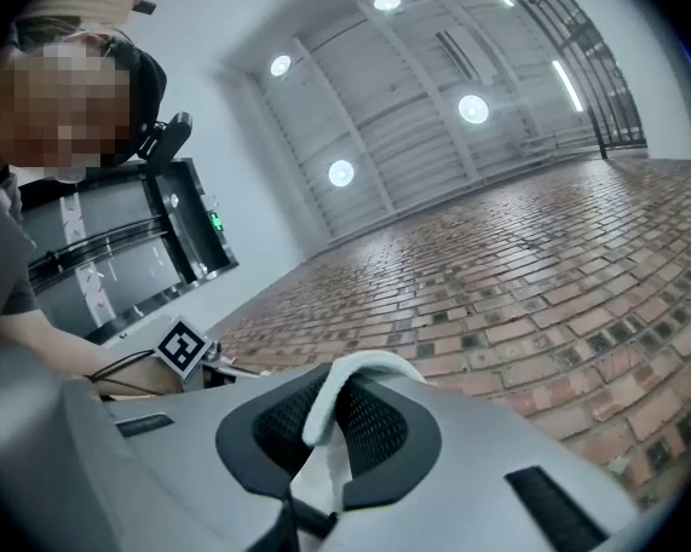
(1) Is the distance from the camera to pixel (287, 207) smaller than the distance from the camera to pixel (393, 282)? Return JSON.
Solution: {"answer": false}
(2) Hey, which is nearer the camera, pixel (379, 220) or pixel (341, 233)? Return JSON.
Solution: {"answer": "pixel (379, 220)"}
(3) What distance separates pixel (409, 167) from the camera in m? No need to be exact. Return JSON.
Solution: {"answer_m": 3.5}
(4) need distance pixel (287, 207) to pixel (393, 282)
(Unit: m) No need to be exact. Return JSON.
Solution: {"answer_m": 3.6}
